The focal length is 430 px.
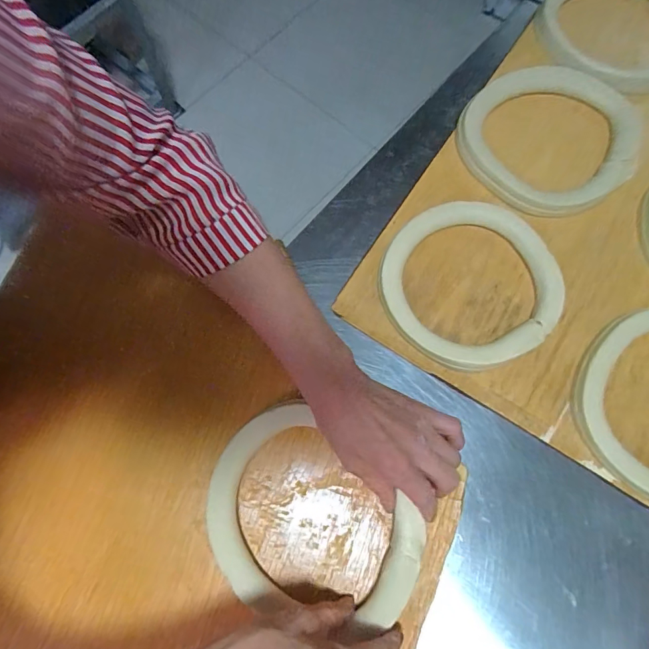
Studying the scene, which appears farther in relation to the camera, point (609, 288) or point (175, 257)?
point (609, 288)

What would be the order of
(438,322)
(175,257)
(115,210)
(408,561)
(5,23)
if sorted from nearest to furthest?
(5,23) → (115,210) → (175,257) → (408,561) → (438,322)

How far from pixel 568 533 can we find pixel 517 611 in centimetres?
8.0

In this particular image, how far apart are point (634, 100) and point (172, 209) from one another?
1.826 ft

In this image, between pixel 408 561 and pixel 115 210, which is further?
pixel 408 561

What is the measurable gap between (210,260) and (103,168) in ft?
0.287

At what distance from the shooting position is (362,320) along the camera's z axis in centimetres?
43.4

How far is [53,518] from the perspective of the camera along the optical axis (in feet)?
1.251

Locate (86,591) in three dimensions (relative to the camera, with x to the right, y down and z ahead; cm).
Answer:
(-20.1, 22.5, 36.0)

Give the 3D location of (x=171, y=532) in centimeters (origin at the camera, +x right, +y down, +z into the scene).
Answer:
(-13.5, 18.2, 37.7)

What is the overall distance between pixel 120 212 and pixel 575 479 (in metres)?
0.434

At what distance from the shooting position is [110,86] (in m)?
0.246

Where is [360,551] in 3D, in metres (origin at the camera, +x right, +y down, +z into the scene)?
(0.031, 0.194, 0.371)

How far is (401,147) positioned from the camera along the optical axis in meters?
0.508

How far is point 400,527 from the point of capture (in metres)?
0.357

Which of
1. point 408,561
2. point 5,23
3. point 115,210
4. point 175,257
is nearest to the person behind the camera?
point 5,23

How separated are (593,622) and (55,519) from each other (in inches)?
18.42

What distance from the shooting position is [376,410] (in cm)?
33.5

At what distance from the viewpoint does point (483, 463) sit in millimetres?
398

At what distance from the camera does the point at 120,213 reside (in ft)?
0.937

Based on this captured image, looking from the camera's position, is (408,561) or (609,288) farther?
(609,288)

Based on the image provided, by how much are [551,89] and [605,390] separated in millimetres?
355

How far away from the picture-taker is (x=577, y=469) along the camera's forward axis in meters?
0.395
